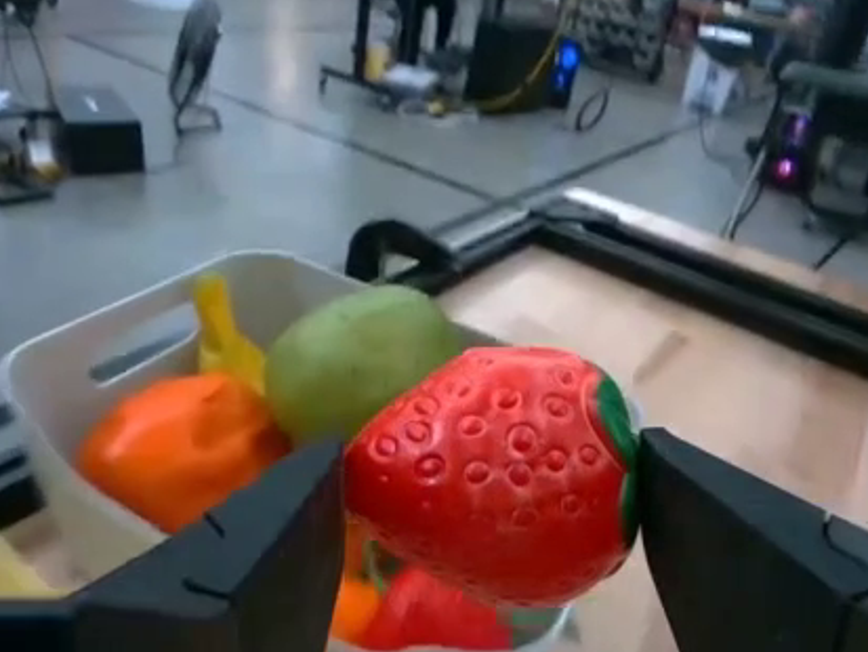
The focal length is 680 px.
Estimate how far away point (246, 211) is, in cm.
265.3
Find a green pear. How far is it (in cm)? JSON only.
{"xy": [366, 343], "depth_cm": 22.7}
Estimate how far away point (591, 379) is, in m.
0.100
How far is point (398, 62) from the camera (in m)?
4.073
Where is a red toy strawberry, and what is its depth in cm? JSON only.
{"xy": [492, 459], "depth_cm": 9.3}
